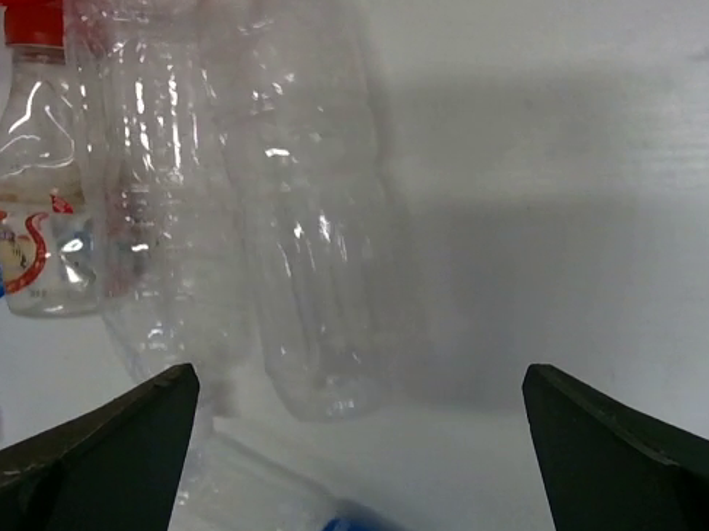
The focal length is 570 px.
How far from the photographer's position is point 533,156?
0.760ft

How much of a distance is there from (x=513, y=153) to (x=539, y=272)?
0.167ft

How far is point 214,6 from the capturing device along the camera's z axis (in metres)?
0.269

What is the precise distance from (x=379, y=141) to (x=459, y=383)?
11.6 centimetres

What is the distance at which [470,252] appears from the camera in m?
0.249

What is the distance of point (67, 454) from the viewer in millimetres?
89

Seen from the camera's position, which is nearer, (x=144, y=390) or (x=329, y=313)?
(x=144, y=390)

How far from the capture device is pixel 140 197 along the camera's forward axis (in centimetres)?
30.1

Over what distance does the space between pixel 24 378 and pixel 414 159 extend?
29.8 centimetres

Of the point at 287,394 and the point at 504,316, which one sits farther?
the point at 287,394

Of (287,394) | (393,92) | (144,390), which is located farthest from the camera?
(287,394)

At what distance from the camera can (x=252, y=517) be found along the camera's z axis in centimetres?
32.7

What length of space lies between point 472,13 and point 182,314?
0.682 ft

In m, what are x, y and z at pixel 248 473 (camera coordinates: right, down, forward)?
(-0.060, 0.118, 0.321)

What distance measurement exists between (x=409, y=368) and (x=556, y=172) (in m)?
0.110

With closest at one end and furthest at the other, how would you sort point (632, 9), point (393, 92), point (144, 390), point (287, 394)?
point (144, 390)
point (632, 9)
point (393, 92)
point (287, 394)

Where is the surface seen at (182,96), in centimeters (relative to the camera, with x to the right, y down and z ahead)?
(-8.4, -8.3, 28.5)

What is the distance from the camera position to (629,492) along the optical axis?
8.8cm

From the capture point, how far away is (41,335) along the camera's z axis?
359 mm

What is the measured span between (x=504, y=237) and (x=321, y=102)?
0.332 ft

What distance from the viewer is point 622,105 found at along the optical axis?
21.6 centimetres

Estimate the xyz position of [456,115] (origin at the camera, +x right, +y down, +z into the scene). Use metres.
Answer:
(0.042, -0.062, 0.240)

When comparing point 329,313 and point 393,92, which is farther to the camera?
point 329,313
